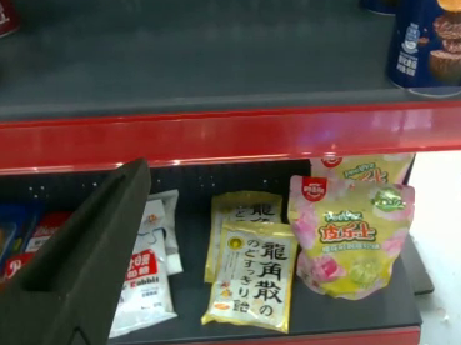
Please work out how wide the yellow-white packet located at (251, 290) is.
about 4.9 inches
